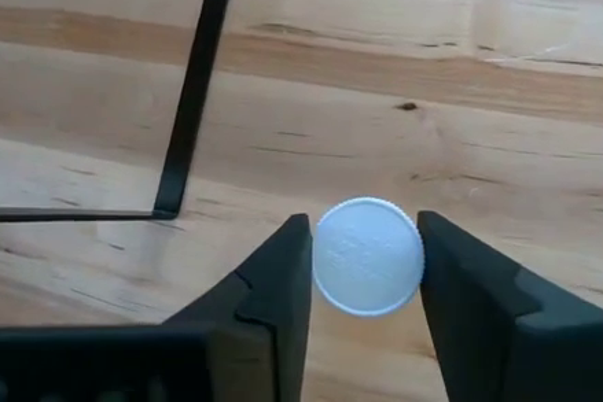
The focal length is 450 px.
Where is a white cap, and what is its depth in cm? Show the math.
Location: (366, 242)
Opposite edges: (368, 198), (368, 316)
Size in the image = 316 − 198 = 118 px
Actual size ≈ 2.5 cm
Depth = focal length × actual size ÷ size in the image = 450 × 2.5 ÷ 118 = 9.5 cm
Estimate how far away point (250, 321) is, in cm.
5.9
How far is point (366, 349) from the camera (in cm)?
15.6
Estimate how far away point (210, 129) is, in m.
0.178
